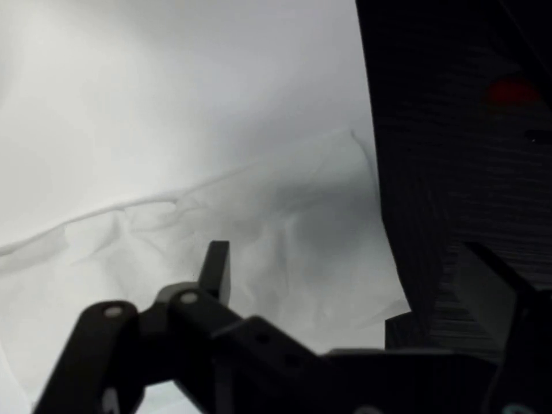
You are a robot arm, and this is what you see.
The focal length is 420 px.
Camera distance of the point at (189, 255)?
~8.7 in
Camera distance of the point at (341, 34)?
~8.5 in
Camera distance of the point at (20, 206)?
~7.9 in
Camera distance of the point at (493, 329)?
~5.4 in
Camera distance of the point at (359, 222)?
~9.2 in
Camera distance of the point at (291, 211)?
~8.9 in
